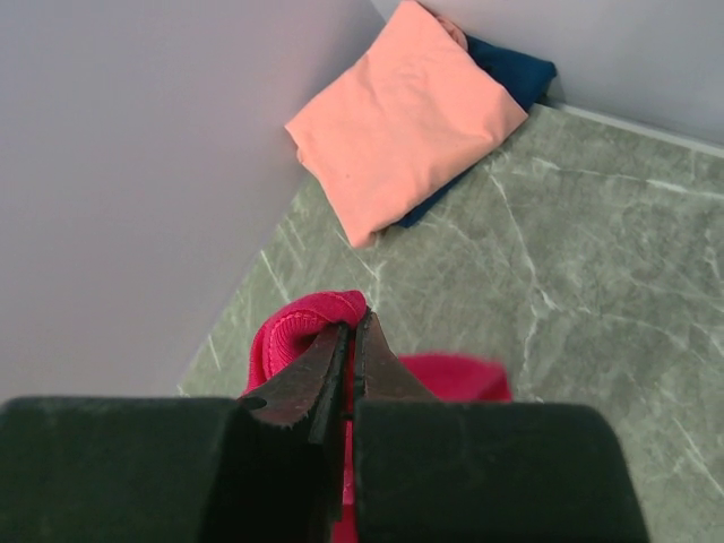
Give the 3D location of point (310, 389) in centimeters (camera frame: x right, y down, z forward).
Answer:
(-1.1, 2.3, 8.4)

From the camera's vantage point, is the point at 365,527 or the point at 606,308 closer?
the point at 365,527

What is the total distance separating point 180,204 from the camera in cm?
54.2

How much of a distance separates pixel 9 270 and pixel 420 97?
47.2 cm

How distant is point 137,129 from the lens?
469 millimetres

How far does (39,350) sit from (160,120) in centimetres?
30.4

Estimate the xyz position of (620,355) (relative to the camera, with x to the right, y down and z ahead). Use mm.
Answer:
(210, 73, 372)

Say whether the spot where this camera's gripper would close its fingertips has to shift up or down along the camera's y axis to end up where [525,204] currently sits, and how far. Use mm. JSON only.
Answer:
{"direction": "up", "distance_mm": 85}

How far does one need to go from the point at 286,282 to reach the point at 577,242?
1.193ft

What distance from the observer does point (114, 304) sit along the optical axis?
548 millimetres

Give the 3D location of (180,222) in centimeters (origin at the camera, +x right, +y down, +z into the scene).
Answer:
(-23.8, -5.8, 55.2)

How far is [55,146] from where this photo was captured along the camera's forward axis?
429mm

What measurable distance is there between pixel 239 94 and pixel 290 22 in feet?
0.340

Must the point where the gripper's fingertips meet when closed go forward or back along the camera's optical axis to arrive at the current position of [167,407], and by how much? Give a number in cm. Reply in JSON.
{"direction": "back", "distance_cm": 11.5}

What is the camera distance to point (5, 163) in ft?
1.343

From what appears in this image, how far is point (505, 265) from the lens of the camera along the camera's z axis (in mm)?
448

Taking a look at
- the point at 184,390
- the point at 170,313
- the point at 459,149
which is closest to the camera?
the point at 459,149

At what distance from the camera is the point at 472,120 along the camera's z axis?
1.505 feet

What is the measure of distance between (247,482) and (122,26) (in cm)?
50.4

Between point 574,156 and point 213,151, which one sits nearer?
point 574,156

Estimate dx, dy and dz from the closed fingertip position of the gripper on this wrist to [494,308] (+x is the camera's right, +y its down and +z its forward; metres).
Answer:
(0.128, 0.020, 0.292)

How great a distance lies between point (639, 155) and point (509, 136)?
0.430 feet

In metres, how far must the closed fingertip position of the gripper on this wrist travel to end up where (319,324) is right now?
0.019

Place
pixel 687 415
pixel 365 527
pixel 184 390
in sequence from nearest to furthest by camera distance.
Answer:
pixel 365 527 < pixel 687 415 < pixel 184 390

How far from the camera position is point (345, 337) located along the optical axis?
0.119m

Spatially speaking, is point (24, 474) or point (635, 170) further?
point (635, 170)

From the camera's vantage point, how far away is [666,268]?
0.372 m
